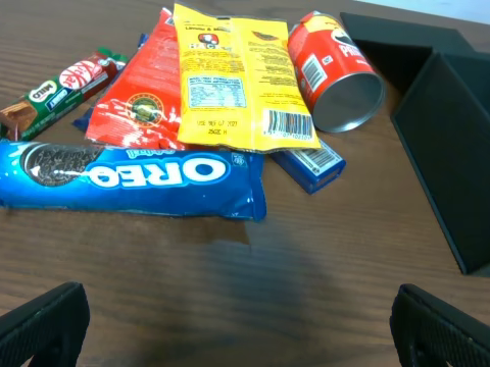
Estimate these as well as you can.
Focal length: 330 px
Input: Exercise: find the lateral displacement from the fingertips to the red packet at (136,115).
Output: Left 7.8 cm.
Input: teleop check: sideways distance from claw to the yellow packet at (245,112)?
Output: Right 0.6 cm.
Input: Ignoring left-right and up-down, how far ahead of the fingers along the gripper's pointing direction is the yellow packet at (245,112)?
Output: About 17.1 cm.
